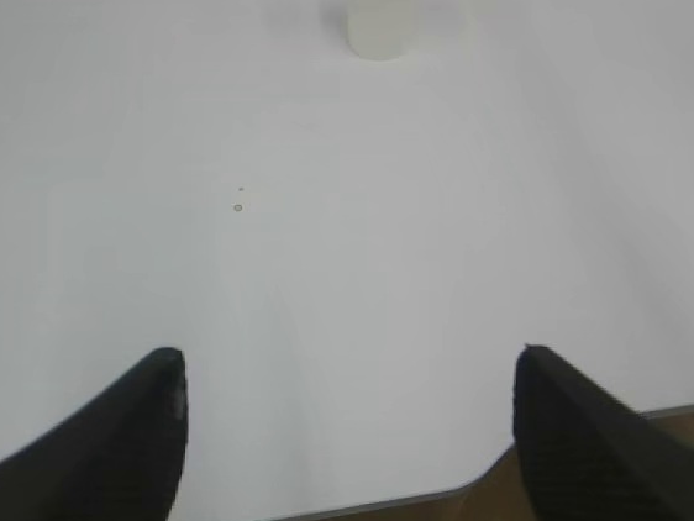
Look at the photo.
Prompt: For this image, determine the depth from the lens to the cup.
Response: I'd say 48.7 cm.

